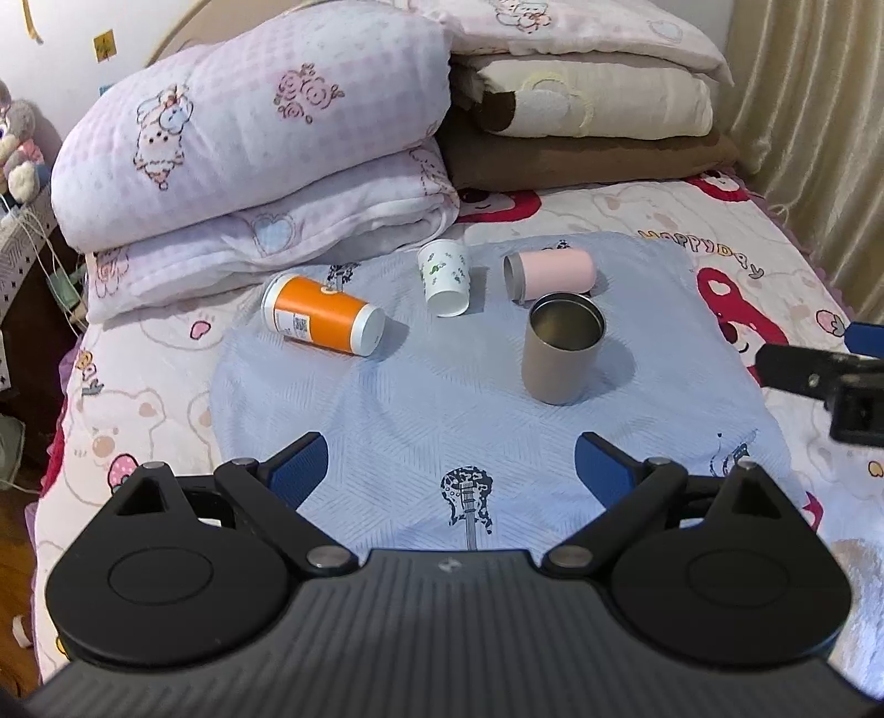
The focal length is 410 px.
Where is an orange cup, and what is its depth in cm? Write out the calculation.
Position in the image: (299, 307)
Edge pixels: (312, 343), (332, 289)
Size in pixels = sqrt((332 - 312)^2 + (343 - 289)^2) = 58 px
Actual size ≈ 6.6 cm
Depth = focal length * actual size / size in pixels = 410 * 6.6 / 58 = 46.7 cm
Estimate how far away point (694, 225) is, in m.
0.637
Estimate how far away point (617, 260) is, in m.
0.559
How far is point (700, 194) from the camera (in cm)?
68.5
